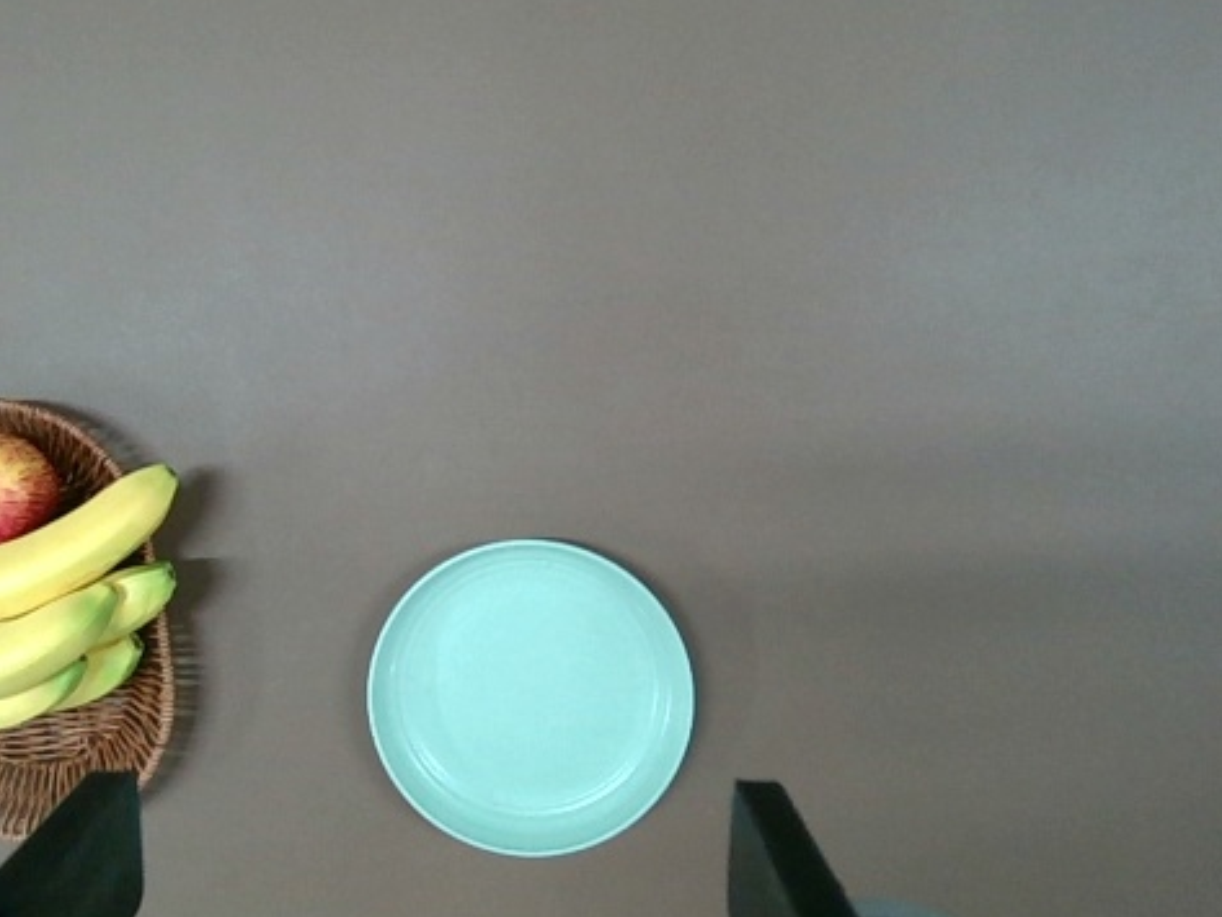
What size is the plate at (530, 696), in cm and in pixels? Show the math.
Actual size ~ 20.1 cm
Edge pixels: (368, 698), (696, 698)
Size in pixels = 696 - 368 = 328 px
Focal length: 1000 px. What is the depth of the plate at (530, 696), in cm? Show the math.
Depth = focal length * actual size / size in pixels = 1000 * 20.1 / 328 = 61.3 cm
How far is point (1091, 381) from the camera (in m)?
0.599
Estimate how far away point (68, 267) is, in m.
0.626
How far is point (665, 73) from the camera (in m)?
0.596
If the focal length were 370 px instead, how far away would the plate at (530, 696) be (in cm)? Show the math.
Depth = focal length * actual size / size in pixels = 370 * 20.1 / 328 = 22.7 cm
